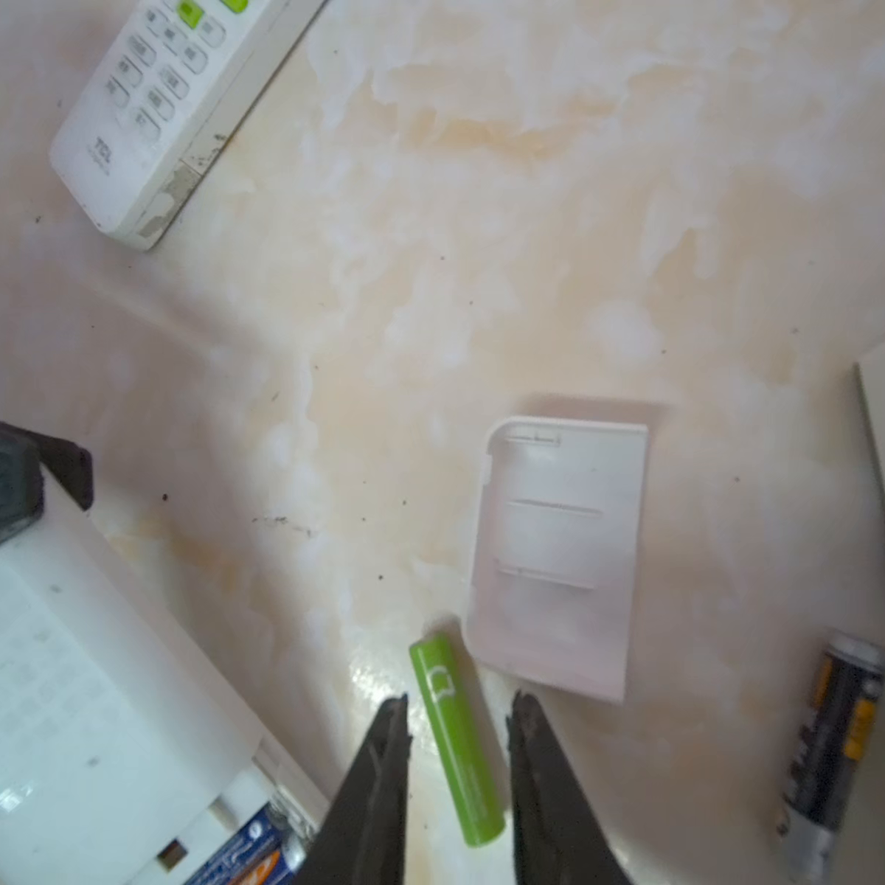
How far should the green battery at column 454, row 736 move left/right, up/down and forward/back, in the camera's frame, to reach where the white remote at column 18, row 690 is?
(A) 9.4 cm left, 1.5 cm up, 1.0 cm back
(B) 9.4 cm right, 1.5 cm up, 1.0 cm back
A
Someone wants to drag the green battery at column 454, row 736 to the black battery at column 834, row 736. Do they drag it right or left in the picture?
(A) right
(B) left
A
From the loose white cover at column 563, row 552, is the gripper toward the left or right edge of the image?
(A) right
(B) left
B
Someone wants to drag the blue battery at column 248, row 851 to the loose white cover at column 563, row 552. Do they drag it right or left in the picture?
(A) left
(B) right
B
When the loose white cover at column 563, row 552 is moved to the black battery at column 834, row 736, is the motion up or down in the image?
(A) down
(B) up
A
